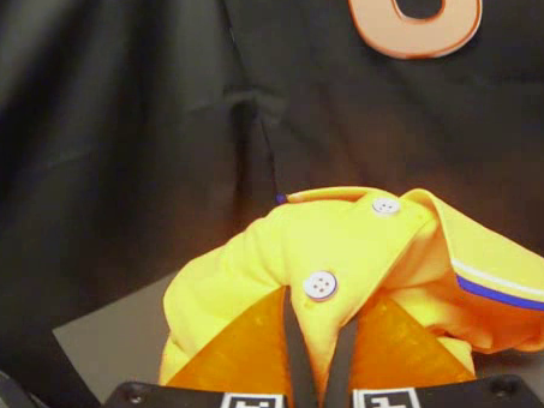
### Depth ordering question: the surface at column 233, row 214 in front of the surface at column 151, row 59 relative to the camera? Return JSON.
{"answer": false}

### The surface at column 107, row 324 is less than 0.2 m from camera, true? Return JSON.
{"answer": false}

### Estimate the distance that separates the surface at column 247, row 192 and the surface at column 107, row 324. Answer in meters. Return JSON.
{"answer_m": 0.624}

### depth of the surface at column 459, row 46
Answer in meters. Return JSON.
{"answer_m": 0.568}

